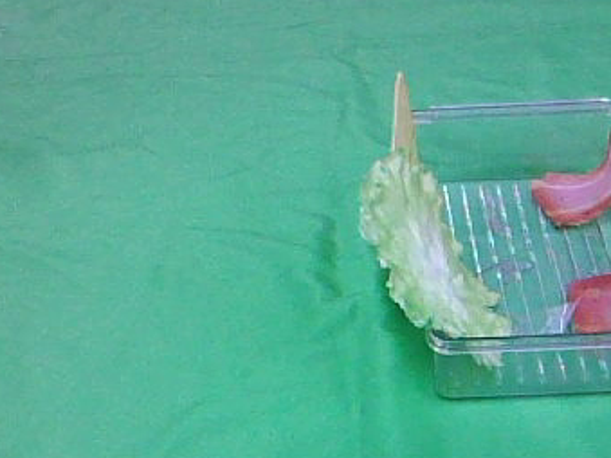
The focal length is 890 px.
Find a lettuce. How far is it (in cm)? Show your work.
Pixel: (424, 264)
Opposite edges: (373, 165), (465, 336)
Apparent span = √((465 − 373)² + (336 − 165)²) = 194 px
Actual span ≈ 9.5 cm
Distance = focal length × actual span / apparent span = 890 × 9.5 / 194 = 43.6 cm
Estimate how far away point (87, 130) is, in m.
0.61
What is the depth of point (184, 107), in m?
0.62
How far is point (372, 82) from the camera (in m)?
0.64
